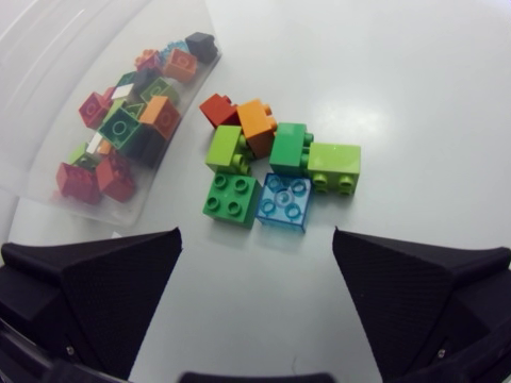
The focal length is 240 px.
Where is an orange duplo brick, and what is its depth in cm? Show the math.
Position in the image: (258, 122)
Opposite edges: (244, 134), (274, 122)
Size in pixels = √((274 - 244)² + (134 - 122)²) = 32 px
Real size ≈ 2.3 cm
Distance = focal length · real size / size in pixels = 240 · 2.3 / 32 = 17.2 cm
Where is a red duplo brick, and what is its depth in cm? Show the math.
Position in the image: (219, 111)
Opposite edges: (210, 122), (232, 104)
Size in pixels = √((232 - 210)² + (122 - 104)²) = 28 px
Real size ≈ 2.2 cm
Distance = focal length · real size / size in pixels = 240 · 2.2 / 28 = 18.9 cm
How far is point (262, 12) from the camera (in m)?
0.289
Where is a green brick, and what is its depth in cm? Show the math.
Position in the image: (231, 201)
Opposite edges: (226, 221), (239, 176)
Size in pixels = √((239 - 226)² + (221 - 176)²) = 47 px
Real size ≈ 3.1 cm
Distance = focal length · real size / size in pixels = 240 · 3.1 / 47 = 15.8 cm
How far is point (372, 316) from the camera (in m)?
0.061
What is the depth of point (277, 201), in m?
0.150
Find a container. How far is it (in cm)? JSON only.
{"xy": [72, 43], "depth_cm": 9.8}
